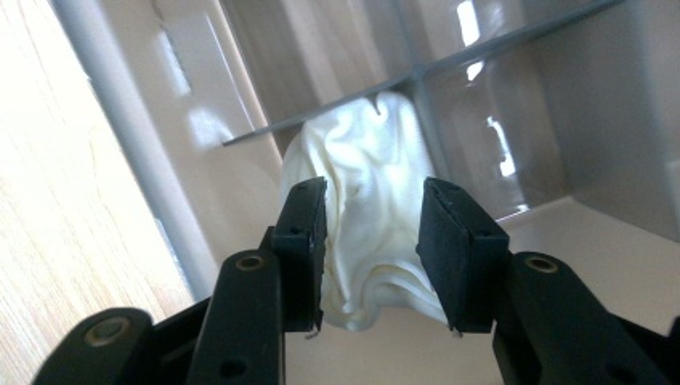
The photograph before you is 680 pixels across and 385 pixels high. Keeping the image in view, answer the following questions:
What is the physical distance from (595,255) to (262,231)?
153mm

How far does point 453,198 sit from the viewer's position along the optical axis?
0.288 ft

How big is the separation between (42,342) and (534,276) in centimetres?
21.8

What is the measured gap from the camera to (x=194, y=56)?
0.470 ft

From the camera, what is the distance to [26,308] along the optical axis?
0.547ft

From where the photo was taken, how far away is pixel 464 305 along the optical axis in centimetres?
7.7

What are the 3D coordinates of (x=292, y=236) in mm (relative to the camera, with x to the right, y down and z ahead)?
(-10, 9, 74)

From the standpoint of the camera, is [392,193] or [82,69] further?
[82,69]

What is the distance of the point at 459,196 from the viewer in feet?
0.290

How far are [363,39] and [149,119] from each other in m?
0.096

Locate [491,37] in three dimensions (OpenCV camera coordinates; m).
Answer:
(0.062, -0.063, 0.140)

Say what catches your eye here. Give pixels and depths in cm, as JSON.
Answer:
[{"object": "white cloth", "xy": [364, 199], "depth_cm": 10.8}]

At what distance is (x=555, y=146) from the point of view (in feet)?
0.487

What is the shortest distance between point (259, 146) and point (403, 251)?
0.078 m

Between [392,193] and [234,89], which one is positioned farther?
[234,89]

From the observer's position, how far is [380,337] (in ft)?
0.546

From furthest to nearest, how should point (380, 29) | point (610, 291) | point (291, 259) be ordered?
point (610, 291), point (380, 29), point (291, 259)

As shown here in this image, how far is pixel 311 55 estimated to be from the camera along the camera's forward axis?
0.466ft
